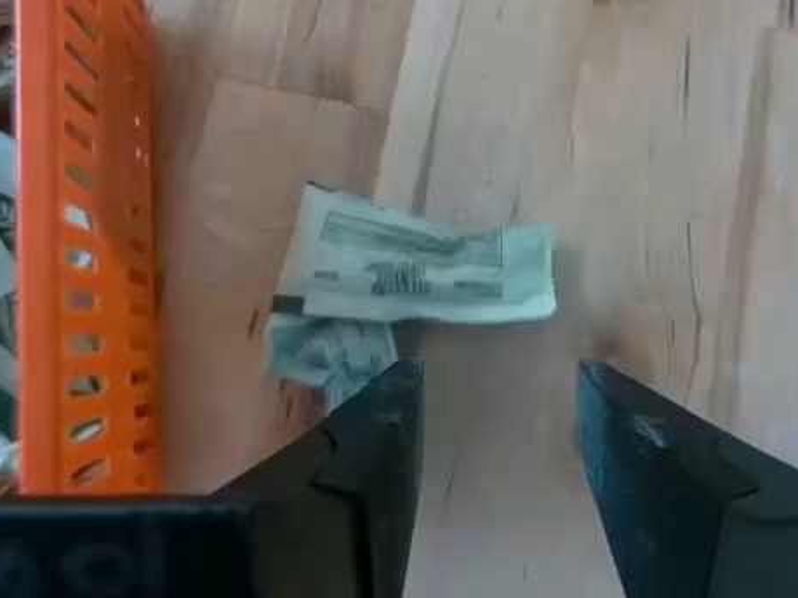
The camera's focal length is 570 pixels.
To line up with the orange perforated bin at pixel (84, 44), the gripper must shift left.
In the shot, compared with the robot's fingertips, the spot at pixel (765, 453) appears lower.
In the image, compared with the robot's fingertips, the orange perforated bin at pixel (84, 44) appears higher.
